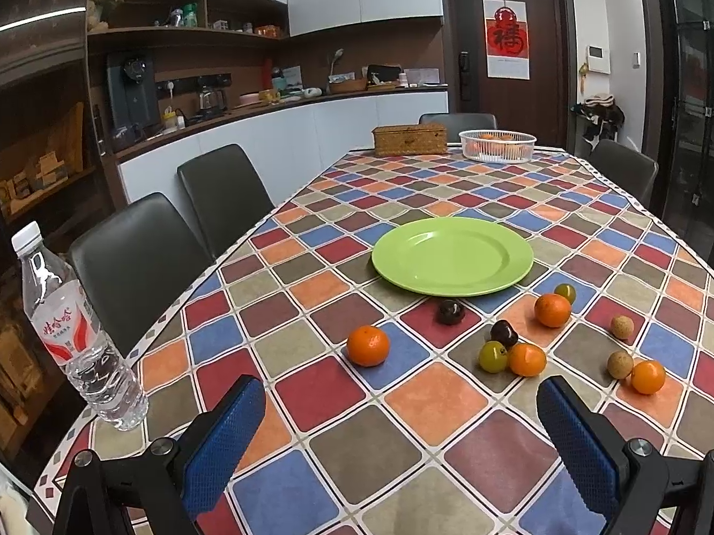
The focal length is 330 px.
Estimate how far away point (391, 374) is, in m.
0.297
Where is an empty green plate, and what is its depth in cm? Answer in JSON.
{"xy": [452, 255], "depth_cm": 46.2}
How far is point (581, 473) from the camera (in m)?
0.071
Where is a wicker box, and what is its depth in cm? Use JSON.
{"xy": [409, 138], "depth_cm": 105.6}
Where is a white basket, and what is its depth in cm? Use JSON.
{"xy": [497, 145], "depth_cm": 92.6}
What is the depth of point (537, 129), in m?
2.255
